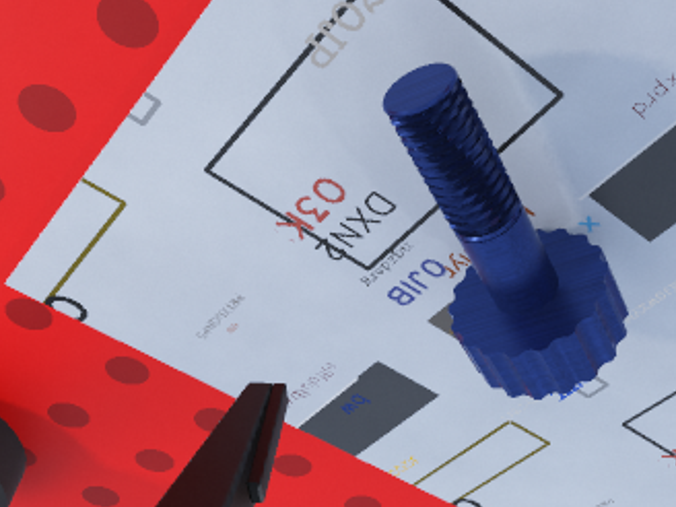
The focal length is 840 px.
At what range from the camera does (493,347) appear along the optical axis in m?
0.223

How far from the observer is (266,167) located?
0.244 m

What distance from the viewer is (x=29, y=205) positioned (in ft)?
0.874

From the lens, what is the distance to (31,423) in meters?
0.343

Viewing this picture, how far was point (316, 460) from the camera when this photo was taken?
34.3 cm

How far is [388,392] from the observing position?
12.09 inches

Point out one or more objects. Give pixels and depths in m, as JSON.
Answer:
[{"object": "bolt", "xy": [530, 297], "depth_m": 0.222}]
